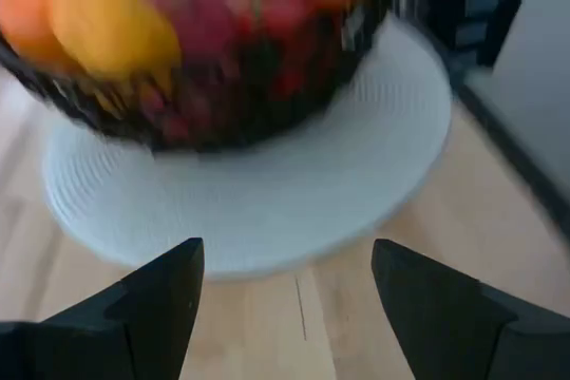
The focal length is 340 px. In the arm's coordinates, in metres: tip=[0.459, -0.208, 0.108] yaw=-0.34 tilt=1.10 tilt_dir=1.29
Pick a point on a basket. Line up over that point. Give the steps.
Basket: at (203, 95)
Spot straight below the gripper: (299, 347)
Offset right in the picture ≈ -0.044 m
Offset up in the picture ≈ 0.119 m
Picture right, in the arm's axes = (cos(yaw), sin(yaw)) = (cos(-0.34), sin(-0.34)) = (0.943, -0.333)
Picture up, in the arm's axes = (-sin(yaw), cos(yaw)) = (0.333, 0.943)
Move = offset right × picture right + offset up × picture up = -0.044 × (0.943, -0.333) + 0.119 × (0.333, 0.943) = (-0.002, 0.127) m
New position = tip + move = (0.459, -0.208) + (-0.002, 0.127) = (0.457, -0.081) m
Distance to move = √((-0.002)² + 0.127²) = 0.127 m
Lined up before moving (within 0.02 m)? 0.127 ≥ 0.02, so no
